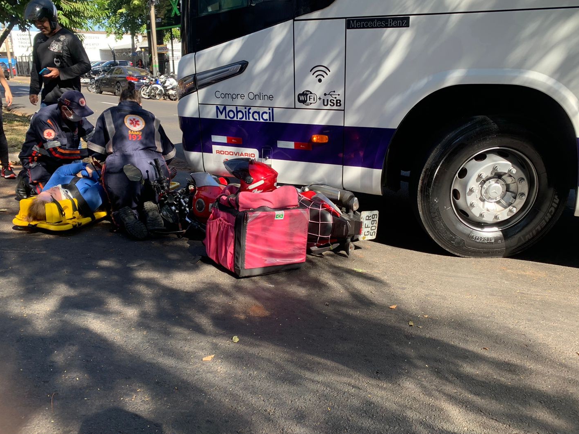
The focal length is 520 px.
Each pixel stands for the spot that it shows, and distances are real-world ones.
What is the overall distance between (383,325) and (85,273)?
7.51 feet

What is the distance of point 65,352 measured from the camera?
2909 mm

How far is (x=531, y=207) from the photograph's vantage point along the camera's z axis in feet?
13.9

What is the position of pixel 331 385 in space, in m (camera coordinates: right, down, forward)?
(0.21, 0.84, 2.62)

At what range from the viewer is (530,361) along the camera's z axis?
9.39 ft

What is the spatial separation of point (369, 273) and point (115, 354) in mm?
2049

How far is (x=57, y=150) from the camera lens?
5.70m

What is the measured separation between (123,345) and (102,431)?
0.75 meters

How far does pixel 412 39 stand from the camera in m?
4.12

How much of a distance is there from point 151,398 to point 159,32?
3864cm

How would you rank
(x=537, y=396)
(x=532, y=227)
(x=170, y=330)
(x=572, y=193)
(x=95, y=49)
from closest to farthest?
1. (x=537, y=396)
2. (x=170, y=330)
3. (x=532, y=227)
4. (x=572, y=193)
5. (x=95, y=49)

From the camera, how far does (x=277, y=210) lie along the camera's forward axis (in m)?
3.92

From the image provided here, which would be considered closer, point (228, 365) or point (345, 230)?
point (228, 365)

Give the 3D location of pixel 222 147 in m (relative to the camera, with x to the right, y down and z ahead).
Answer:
(-0.66, -0.70, 5.22)

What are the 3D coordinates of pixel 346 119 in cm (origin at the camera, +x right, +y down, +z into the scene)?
(50, -85, 451)

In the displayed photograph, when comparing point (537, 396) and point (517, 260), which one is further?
point (517, 260)

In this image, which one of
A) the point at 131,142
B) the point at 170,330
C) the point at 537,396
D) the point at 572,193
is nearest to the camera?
the point at 537,396

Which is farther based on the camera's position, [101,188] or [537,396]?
[101,188]

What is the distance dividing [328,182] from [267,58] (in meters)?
1.26

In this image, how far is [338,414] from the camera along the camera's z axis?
240 centimetres

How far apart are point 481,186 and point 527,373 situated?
6.22 ft

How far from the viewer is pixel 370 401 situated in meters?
2.50

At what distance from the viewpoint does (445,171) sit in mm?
4271
